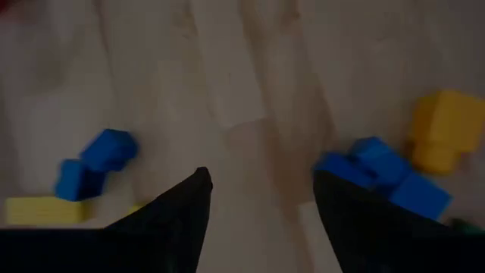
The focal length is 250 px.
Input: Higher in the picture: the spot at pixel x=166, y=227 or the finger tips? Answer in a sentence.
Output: In the picture, the finger tips appear higher than the spot at pixel x=166, y=227.
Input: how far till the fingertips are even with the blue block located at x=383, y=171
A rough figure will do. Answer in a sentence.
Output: The gripper's remaining advance to be level with the blue block located at x=383, y=171 is 5 cm.
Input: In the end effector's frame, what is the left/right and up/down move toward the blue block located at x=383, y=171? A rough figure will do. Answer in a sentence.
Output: To line the gripper up with the blue block located at x=383, y=171 in its own frame, it should move 8 cm to the right and 2 cm down.
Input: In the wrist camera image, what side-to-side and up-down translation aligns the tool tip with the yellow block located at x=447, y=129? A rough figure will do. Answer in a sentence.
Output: For a straight-on approach to the yellow block located at x=447, y=129, shift the end effector 13 cm to the right and 1 cm up.
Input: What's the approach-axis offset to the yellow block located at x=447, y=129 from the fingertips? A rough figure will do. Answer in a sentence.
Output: Only counting the approach direction, the yellow block located at x=447, y=129 is forward of the fingertip plane by 6 cm.
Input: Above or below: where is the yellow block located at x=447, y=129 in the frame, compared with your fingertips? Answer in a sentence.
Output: The yellow block located at x=447, y=129 appears above the fingertips in the frame.
